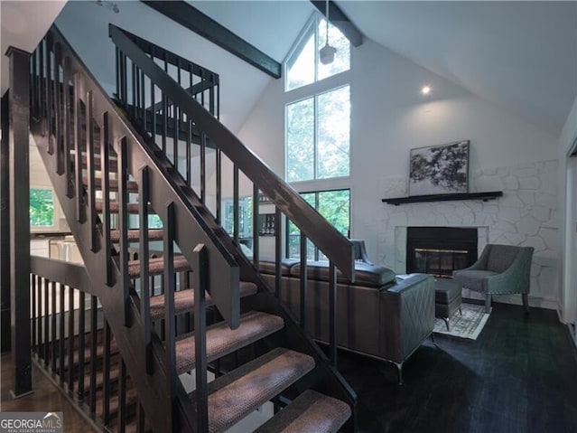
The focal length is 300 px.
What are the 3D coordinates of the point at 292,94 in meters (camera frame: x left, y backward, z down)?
(-0.09, -7.36, -3.00)

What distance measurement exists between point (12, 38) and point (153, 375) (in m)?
2.09

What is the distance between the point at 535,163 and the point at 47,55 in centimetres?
586

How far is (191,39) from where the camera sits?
5.77 meters

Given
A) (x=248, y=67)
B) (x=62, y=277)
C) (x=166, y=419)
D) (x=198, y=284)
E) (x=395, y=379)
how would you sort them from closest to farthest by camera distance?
(x=198, y=284)
(x=166, y=419)
(x=62, y=277)
(x=395, y=379)
(x=248, y=67)

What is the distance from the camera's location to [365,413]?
6.06 ft

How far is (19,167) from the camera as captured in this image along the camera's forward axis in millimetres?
2027

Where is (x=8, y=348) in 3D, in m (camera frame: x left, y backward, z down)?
(2.44, -2.61, 1.15)

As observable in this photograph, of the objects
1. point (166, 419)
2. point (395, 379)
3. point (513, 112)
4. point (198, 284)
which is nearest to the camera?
point (198, 284)

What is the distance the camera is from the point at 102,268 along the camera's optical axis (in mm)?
1523

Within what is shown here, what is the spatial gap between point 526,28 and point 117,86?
13.0ft

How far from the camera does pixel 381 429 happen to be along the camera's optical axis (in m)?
1.70

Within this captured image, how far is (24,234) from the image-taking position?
2.04 m

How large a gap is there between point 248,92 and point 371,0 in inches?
162

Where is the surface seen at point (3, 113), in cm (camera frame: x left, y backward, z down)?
(228, -239, -82)

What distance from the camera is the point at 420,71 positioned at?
215 inches

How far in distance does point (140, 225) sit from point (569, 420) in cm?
263

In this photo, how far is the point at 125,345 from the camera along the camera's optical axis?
138 centimetres

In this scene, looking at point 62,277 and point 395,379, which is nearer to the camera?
point 62,277

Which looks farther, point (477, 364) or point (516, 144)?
point (516, 144)

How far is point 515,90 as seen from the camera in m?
3.76

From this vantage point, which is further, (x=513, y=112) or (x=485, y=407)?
(x=513, y=112)

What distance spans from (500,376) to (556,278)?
2856mm
